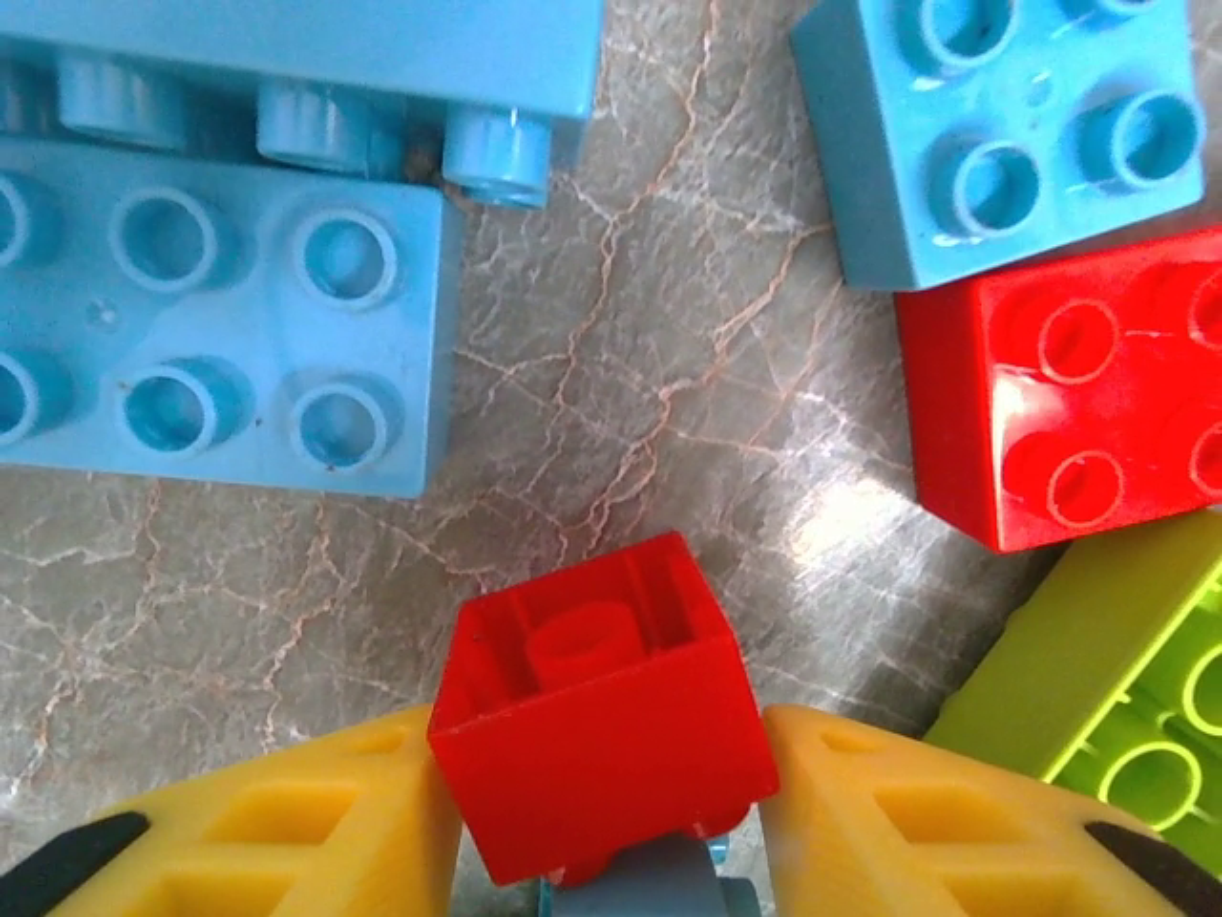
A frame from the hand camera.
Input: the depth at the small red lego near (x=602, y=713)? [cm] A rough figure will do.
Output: That's 7 centimetres.
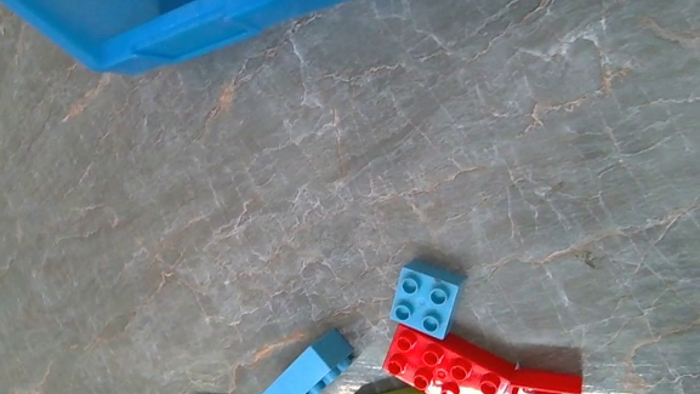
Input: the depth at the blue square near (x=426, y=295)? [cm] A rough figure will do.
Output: That's 25 centimetres.
